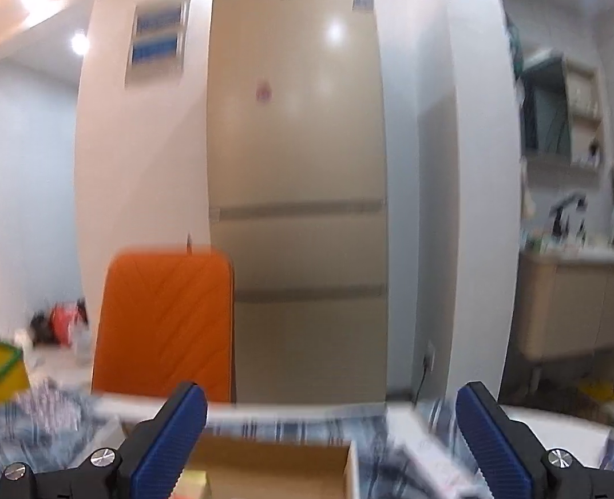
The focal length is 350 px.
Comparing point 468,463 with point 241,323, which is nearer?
point 468,463

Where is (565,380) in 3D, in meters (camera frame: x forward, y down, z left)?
(1.522, 0.723, -1.491)

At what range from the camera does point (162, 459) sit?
0.238 feet

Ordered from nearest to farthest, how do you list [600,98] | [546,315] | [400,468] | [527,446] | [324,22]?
[527,446]
[400,468]
[324,22]
[546,315]
[600,98]

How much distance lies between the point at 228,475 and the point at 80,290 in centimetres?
345.2

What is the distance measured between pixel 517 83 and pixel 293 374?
1362mm

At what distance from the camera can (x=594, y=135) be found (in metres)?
1.358

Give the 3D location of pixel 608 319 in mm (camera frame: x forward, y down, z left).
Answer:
(1054, 254, -1266)

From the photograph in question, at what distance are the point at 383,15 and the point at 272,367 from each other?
1.608 metres

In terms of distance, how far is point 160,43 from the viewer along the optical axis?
55.60 inches

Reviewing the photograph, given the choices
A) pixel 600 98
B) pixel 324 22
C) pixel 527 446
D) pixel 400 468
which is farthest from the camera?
pixel 600 98

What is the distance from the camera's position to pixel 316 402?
106.1 centimetres

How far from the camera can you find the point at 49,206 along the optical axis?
2577 mm

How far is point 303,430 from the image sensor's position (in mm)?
359

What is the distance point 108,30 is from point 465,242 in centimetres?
201.8

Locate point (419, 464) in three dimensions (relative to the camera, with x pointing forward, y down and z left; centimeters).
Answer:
(25.8, 19.0, -9.9)

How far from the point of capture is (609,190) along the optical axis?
4.589 feet

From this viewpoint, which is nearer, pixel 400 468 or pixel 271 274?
pixel 400 468

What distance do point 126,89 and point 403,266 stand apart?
1600mm

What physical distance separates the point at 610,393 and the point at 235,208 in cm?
213.2

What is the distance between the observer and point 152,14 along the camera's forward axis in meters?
1.388

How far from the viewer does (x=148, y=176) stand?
150.2 centimetres

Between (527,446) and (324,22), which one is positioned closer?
(527,446)
